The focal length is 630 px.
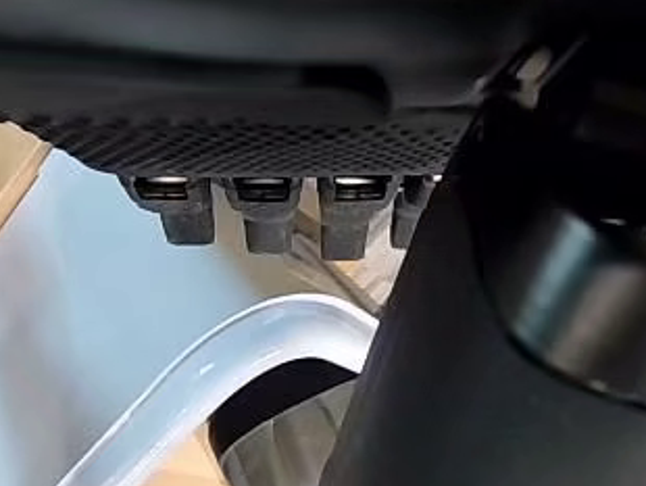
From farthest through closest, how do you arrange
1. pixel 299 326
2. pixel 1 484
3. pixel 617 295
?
1. pixel 1 484
2. pixel 299 326
3. pixel 617 295

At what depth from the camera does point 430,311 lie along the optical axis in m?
0.064

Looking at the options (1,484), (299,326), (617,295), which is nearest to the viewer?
(617,295)

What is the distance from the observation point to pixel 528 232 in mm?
55

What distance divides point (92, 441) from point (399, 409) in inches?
12.58

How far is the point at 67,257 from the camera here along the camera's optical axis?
463mm

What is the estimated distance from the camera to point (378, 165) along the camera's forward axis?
0.309ft

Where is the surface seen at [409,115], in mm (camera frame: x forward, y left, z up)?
(69, -9, 13)

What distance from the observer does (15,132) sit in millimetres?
569

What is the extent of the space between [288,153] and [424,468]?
0.045m

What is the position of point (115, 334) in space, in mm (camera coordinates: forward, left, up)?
(380, 125, -57)

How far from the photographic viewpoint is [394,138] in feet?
0.263

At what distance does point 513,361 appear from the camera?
0.189ft

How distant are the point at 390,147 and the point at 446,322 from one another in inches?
1.19

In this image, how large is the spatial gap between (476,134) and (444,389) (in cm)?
2.5

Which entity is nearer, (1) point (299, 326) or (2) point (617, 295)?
(2) point (617, 295)

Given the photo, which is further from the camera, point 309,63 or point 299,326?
point 299,326

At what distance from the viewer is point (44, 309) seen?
0.449m

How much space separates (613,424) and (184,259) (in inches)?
13.42

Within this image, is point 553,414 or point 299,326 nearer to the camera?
point 553,414

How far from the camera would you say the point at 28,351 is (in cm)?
43.6

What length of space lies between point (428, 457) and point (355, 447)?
0.014 m

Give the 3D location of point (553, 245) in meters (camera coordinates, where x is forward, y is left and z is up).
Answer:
(0.053, -0.019, 0.000)
